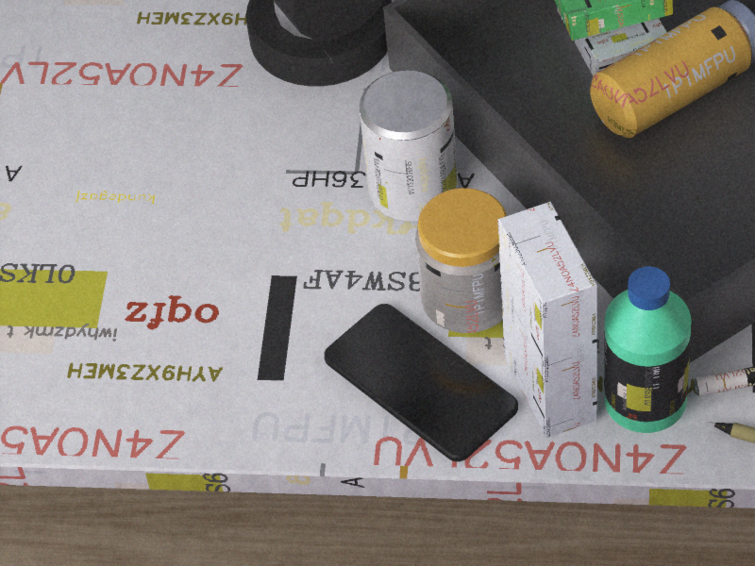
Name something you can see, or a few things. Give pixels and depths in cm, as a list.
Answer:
- box (548, 318): 169.7 cm
- battery (725, 381): 182.0 cm

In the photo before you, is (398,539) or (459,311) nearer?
(459,311)

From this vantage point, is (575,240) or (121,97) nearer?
(575,240)

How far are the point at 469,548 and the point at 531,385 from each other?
2.868 ft

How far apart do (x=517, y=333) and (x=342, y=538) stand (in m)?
0.924

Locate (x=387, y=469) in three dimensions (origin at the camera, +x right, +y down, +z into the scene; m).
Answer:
(0.008, 0.141, 1.809)

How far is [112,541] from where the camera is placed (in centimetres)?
268.9

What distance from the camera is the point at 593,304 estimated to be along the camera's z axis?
5.588 ft

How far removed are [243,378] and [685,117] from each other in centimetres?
44.1

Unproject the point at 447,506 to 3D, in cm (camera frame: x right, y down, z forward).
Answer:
(7.9, 25.1, 268.6)

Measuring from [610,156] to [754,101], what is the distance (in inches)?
5.31

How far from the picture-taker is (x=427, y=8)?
202.8 centimetres

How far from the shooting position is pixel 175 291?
1.928m

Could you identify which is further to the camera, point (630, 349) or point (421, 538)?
point (421, 538)

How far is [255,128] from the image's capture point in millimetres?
2030

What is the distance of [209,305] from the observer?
1.918 meters

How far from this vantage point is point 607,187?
6.426 feet

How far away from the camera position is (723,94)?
6.597 feet
